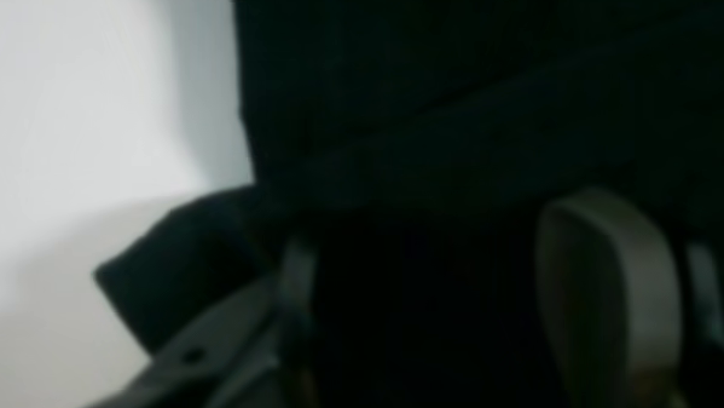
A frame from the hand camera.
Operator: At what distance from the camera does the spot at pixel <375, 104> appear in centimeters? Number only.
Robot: 12
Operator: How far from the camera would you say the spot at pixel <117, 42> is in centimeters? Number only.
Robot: 13
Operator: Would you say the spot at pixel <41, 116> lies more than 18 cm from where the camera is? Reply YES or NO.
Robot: NO
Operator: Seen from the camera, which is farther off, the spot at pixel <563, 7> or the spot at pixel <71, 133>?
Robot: spot at pixel <71, 133>
